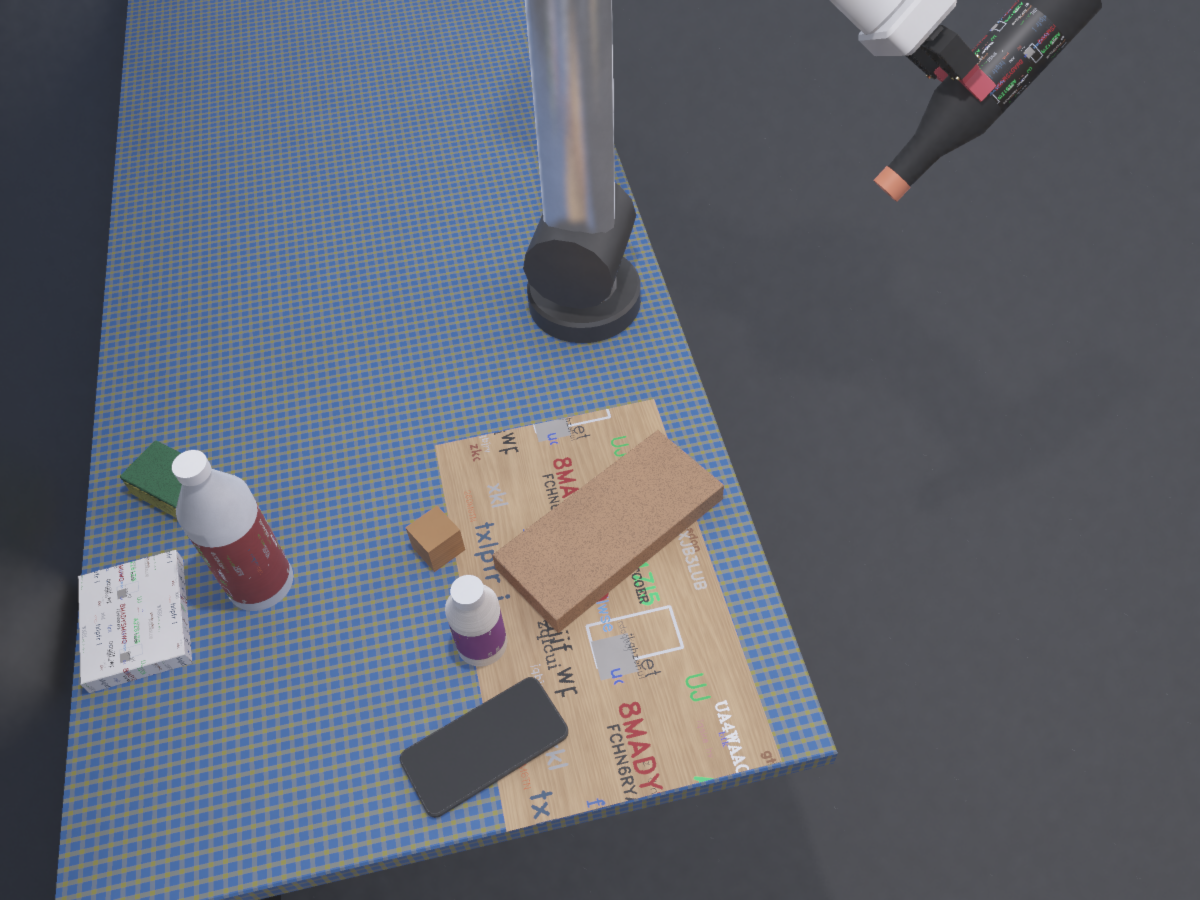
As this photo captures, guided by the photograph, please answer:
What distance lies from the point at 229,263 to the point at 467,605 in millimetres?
685

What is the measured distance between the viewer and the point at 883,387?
7.072ft

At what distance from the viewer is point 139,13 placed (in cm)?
174.3

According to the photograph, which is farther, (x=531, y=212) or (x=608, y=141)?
(x=531, y=212)

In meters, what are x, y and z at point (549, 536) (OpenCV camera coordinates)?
(-0.052, 0.089, 1.083)

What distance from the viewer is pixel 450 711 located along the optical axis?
3.298 ft

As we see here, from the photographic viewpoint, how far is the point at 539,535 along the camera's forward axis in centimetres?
108.4

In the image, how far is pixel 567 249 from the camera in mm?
1167

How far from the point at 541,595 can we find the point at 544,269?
385mm

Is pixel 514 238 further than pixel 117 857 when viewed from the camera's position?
Yes

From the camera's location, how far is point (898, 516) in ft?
6.47

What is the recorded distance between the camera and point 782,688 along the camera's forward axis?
100.7cm

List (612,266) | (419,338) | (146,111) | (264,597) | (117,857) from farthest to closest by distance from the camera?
(146,111) → (419,338) → (612,266) → (264,597) → (117,857)

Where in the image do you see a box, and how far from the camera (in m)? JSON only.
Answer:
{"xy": [607, 529], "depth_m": 1.085}

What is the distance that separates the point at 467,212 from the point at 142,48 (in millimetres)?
688

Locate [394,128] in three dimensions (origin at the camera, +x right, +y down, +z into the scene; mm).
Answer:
(-300, -470, 1538)

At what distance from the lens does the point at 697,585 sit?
3.529ft

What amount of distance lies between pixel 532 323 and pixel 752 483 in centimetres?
84.9
